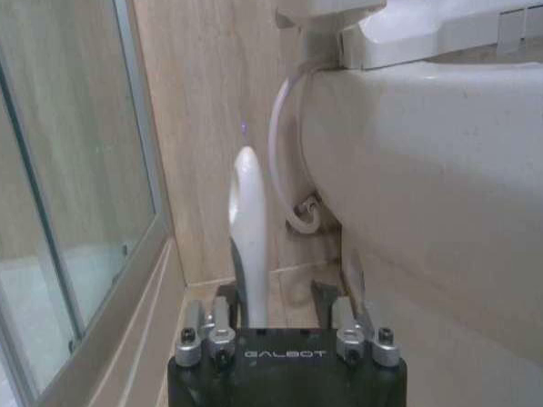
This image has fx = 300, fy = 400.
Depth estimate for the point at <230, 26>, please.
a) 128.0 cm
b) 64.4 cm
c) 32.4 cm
b
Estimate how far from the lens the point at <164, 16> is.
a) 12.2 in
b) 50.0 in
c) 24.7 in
c
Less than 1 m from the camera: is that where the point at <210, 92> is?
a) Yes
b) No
a
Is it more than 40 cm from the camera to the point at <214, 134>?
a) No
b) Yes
b
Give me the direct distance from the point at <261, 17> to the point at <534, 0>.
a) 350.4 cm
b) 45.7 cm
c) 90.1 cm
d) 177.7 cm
b
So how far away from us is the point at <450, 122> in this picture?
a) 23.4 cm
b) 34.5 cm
a
